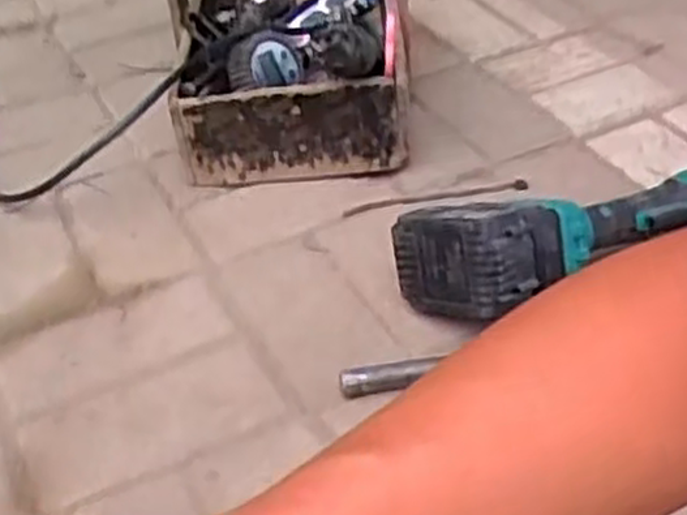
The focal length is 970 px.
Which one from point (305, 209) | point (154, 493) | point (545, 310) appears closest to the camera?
point (545, 310)

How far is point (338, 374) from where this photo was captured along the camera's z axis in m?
0.73

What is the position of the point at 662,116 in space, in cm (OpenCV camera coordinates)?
(33.6, -14.7, 102.1)

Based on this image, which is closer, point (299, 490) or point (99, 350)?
point (299, 490)

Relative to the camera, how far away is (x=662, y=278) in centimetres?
32.6

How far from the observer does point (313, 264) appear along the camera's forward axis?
33.55 inches

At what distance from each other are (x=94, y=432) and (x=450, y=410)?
45.2 centimetres

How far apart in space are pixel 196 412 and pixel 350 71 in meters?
0.33

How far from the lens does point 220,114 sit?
899mm

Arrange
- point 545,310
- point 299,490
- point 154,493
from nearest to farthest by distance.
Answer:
point 299,490 → point 545,310 → point 154,493

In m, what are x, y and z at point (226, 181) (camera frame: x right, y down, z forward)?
(-0.113, -0.072, 0.943)

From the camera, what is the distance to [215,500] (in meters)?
0.64

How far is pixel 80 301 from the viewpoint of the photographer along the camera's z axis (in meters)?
0.82

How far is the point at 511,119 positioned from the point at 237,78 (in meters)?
0.30

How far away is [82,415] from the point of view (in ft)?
2.38

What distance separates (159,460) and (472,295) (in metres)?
0.26

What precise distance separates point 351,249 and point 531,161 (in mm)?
226

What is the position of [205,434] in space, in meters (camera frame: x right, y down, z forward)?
(-0.100, 0.129, 0.701)

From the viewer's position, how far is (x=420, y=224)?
2.416ft

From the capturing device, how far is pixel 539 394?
314mm

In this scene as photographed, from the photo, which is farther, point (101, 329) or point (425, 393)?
point (101, 329)

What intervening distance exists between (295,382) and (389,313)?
0.10 m
